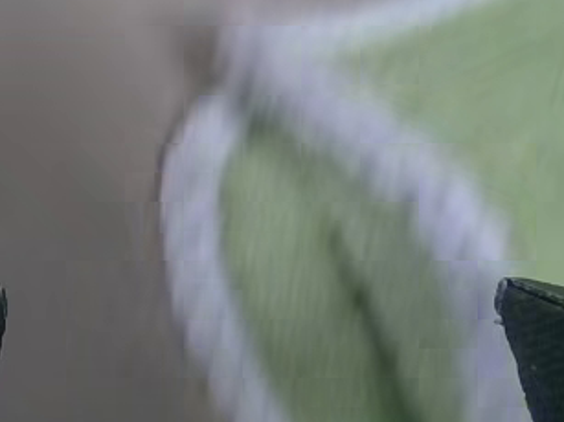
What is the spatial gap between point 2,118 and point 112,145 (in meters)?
0.021

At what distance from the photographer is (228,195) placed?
144 mm

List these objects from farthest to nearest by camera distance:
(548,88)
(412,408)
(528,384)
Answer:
(548,88) > (412,408) > (528,384)

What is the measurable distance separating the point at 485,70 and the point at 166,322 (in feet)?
0.368

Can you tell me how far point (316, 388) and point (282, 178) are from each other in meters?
0.043

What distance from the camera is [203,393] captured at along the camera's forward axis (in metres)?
0.123

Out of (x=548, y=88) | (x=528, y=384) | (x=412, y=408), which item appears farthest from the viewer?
(x=548, y=88)

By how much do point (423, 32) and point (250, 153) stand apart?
0.219 ft

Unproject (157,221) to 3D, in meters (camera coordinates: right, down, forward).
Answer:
(-0.024, 0.002, 0.135)

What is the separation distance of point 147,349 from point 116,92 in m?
0.053

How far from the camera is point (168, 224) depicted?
13.5 centimetres

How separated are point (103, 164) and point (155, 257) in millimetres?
21

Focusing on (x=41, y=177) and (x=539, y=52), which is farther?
(x=539, y=52)

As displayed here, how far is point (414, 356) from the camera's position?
14.2cm

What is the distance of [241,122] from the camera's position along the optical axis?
0.152 metres

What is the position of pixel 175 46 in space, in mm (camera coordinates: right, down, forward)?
(-23, -35, 155)

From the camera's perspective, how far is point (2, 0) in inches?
5.55

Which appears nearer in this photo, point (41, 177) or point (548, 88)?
point (41, 177)

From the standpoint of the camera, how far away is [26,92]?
0.134m

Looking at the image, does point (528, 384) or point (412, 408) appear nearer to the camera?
point (528, 384)

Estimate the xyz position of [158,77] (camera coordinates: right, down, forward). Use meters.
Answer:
(-0.026, -0.028, 0.149)

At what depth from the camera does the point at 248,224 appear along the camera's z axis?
144 mm

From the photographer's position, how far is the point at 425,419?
0.138 meters
